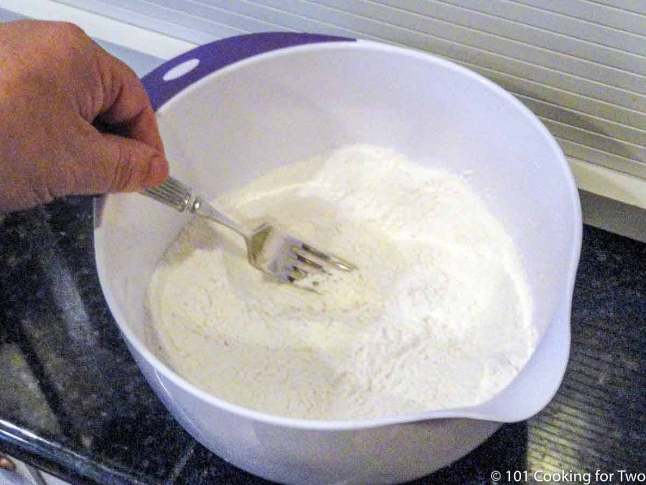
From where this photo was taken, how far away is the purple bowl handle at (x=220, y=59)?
52 cm
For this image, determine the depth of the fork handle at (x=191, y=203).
50 cm
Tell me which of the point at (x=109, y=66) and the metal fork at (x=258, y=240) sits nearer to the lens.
the point at (x=109, y=66)
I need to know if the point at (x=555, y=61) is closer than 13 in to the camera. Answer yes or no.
no
